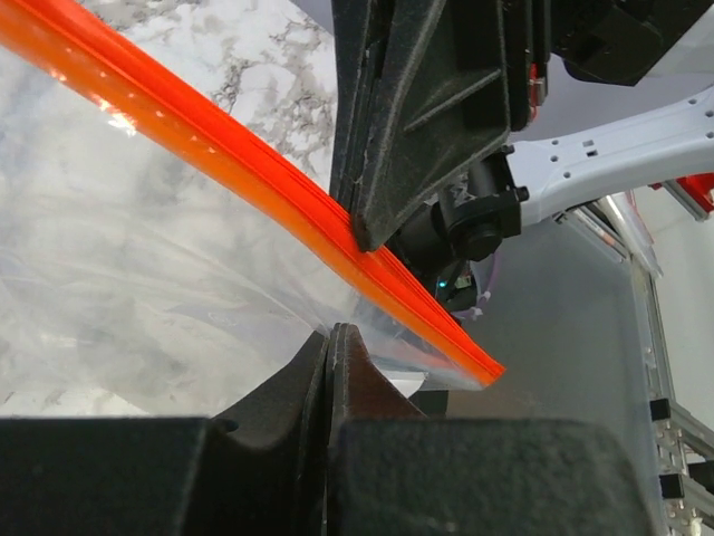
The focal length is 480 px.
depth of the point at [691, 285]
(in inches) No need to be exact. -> It's about 88 inches away.
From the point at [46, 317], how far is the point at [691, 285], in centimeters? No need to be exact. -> Somewhere around 261 centimeters.
